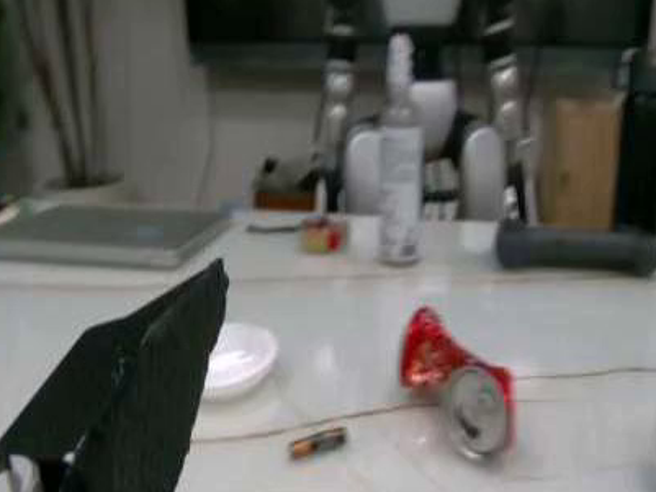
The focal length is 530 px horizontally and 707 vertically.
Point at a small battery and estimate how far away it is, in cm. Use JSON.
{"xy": [314, 445], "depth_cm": 38.4}
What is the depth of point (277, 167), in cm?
231.3
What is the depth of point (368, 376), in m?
0.477
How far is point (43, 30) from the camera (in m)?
2.311
